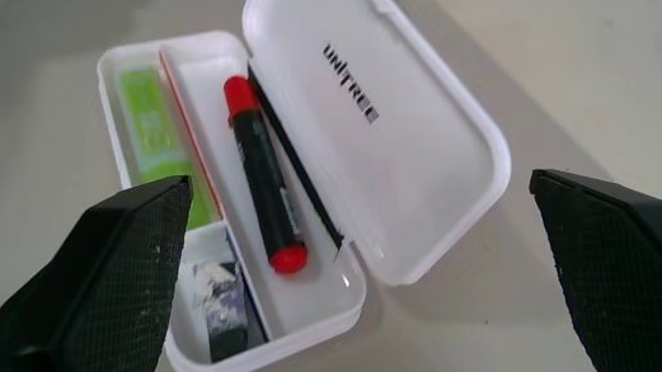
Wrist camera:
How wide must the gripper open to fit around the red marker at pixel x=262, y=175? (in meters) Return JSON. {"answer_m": 0.017}
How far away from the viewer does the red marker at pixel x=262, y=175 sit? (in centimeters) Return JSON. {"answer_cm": 24.7}
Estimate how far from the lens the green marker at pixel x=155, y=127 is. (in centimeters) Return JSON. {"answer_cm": 26.2}
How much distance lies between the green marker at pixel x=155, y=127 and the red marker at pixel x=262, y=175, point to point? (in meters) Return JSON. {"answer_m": 0.064}
